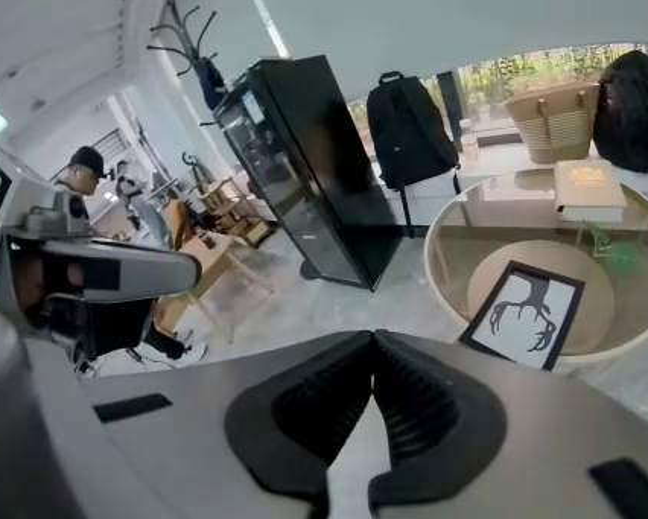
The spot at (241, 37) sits 1190 millimetres from the camera.
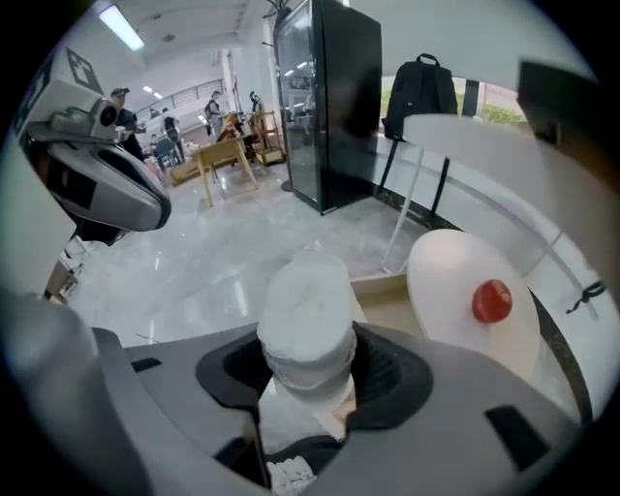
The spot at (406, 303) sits 328 millimetres from the camera.
